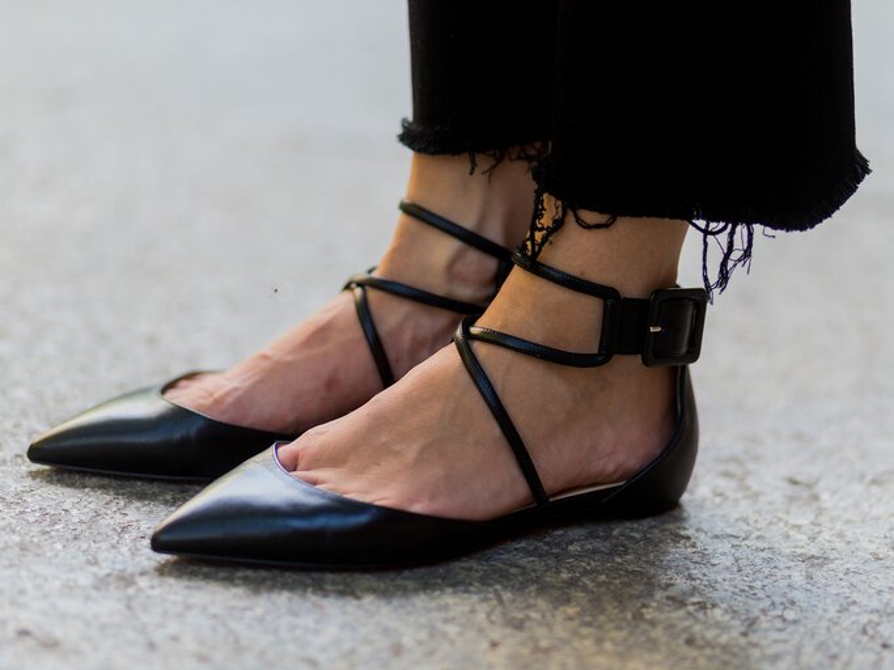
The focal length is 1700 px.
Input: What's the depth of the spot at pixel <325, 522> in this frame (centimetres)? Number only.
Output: 75.1
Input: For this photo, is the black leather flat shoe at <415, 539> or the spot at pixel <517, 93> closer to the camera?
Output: black leather flat shoe at <415, 539>
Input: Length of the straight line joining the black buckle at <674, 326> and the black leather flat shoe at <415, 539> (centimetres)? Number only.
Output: 16.1
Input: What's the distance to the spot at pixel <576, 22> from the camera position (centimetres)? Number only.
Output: 75.0
